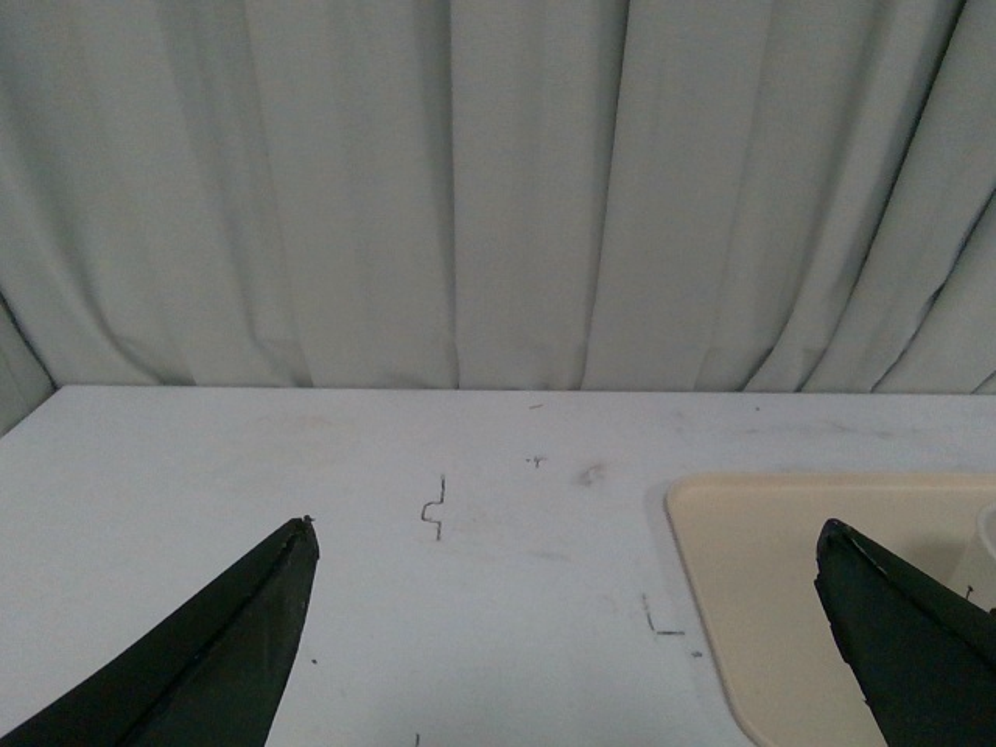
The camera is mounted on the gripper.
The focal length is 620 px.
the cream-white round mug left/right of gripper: Right
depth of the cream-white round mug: 335 mm
